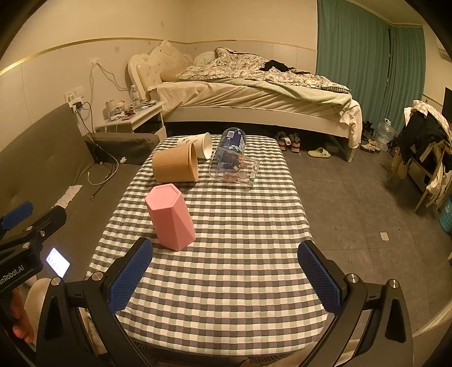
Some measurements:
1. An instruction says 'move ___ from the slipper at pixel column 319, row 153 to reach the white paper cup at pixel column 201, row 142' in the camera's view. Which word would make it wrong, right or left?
Right.
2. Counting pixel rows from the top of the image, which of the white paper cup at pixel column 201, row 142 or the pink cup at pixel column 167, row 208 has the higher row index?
The pink cup.
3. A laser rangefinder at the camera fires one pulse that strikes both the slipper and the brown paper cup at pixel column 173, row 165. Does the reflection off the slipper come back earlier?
No.
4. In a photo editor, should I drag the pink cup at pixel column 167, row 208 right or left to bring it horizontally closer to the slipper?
Right.
